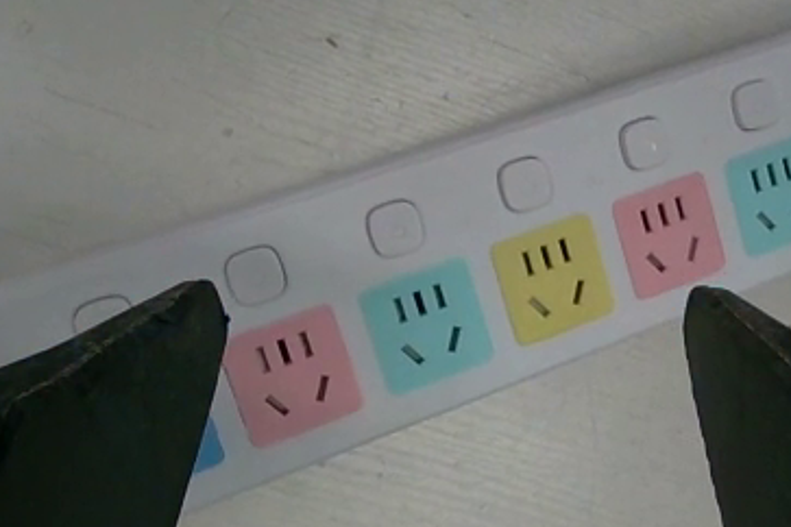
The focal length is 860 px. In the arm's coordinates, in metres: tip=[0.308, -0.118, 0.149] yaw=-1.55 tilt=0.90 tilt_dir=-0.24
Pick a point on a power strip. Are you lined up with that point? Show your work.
Power strip: pixel (406, 288)
Where the gripper would land if it went straight down: (352, 259)
Error right in the image ≈ 0.016 m
Error up in the image ≈ -0.008 m
Image right, in the arm's axes = (cos(yaw), sin(yaw)) = (cos(-1.55), sin(-1.55)) = (0.021, -1.000)
Image up, in the arm's axes = (-sin(yaw), cos(yaw)) = (1.000, 0.021)
Move = error right * image right + error up * image up = 0.016 * (0.021, -1.000) + (-0.008) * (1.000, 0.021) = (-0.008, -0.016) m
Target = tip + move = (0.308, -0.118) + (-0.008, -0.016) = (0.300, -0.134) m
Length of the move = sqrt((-0.008)^2 + (-0.016)^2) = 0.018 m
Lined up (within 0.02 m)? 0.018 < 0.02, so yes
